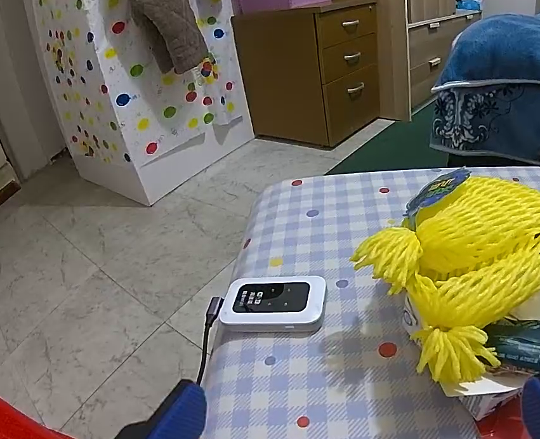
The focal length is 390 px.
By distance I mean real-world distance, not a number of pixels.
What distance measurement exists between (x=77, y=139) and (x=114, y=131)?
49.8cm

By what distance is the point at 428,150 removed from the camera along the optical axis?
4.615ft

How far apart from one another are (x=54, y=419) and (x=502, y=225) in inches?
42.26

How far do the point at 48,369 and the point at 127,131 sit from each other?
0.847 m

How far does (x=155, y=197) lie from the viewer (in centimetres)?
154.2

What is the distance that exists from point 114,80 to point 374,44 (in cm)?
104.7

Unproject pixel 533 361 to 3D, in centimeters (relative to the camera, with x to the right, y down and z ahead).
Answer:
(15.8, 8.4, 18.6)

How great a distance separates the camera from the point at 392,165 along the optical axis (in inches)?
53.97

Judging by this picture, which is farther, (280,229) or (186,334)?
(186,334)

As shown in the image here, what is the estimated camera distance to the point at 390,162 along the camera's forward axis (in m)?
1.395

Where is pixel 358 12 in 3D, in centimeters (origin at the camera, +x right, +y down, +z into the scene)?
(30.4, -84.6, 139.5)

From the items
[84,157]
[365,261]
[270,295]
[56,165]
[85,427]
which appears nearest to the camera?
[365,261]

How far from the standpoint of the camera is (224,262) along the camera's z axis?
1151 millimetres

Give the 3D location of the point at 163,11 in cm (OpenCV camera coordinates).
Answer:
(-38.4, -68.2, 113.1)

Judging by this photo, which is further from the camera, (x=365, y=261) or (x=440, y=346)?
(x=365, y=261)

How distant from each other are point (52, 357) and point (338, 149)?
1.302 metres

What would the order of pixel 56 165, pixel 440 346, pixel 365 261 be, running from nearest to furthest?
pixel 440 346, pixel 365 261, pixel 56 165

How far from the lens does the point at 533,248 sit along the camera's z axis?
200 millimetres

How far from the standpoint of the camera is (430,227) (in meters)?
0.247

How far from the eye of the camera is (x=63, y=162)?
249.9 centimetres

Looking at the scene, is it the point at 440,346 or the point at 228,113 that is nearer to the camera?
the point at 440,346

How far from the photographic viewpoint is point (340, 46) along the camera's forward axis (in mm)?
1406

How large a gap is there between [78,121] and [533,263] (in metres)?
1.838
